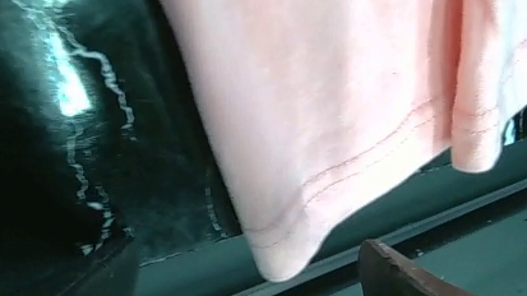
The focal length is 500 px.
Question: What's the approach-axis offset to the cloth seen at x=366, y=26 from the fingertips? Reply in plain English.
Answer: About 0.057 meters, forward only.

Question: You're trying to reach the cloth. Move left or right? Reply in plain English.
Answer: Right!

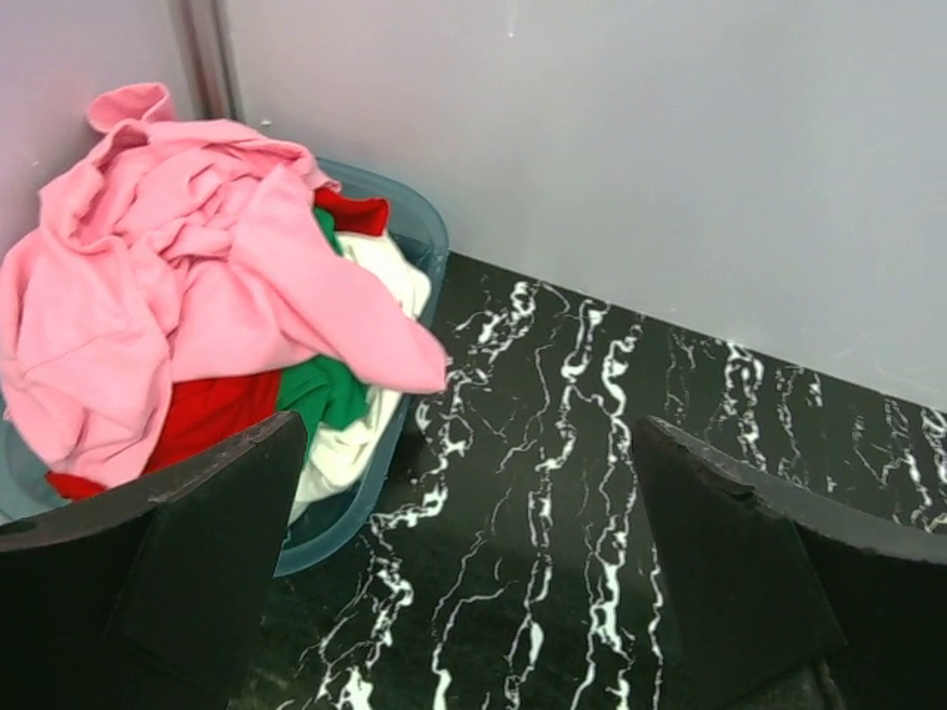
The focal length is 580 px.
Question: What's the approach-axis offset to the cloth seen at x=175, y=252 from the fingertips? Reply in plain English.
Answer: About 0.178 meters, forward only.

Question: You're trying to reach the cloth seen at x=175, y=252. Move left or right? Reply in plain English.
Answer: Left!

